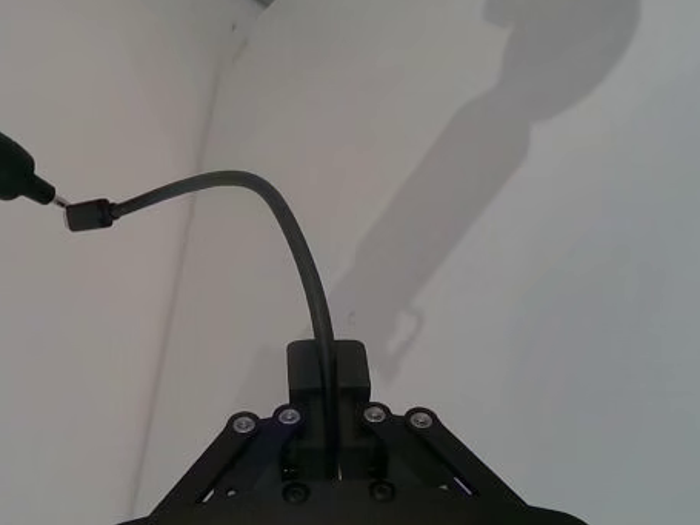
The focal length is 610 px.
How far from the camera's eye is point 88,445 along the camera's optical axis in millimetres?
534

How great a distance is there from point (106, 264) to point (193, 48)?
15.38 inches

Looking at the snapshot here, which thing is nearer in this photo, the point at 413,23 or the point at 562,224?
the point at 562,224

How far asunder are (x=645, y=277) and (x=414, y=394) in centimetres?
13.6

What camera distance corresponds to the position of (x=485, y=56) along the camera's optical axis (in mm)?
428

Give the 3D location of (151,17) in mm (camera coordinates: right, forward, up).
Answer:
(-271, 821, 333)

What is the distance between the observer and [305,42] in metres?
0.700

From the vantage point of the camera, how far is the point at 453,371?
13.02 inches

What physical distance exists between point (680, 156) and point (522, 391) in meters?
0.128

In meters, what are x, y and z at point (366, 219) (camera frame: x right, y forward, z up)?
(0.012, 0.456, 0.032)

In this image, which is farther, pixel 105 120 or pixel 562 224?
pixel 105 120

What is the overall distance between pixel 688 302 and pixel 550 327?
2.45 inches

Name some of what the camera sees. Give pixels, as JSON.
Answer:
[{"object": "plug", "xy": [88, 216]}, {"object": "cable", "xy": [293, 230]}]

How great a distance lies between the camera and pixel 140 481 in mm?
545

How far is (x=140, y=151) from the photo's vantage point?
721 mm

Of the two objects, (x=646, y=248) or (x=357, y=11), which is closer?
(x=646, y=248)

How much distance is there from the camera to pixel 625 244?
286mm

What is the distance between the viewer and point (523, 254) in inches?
12.91
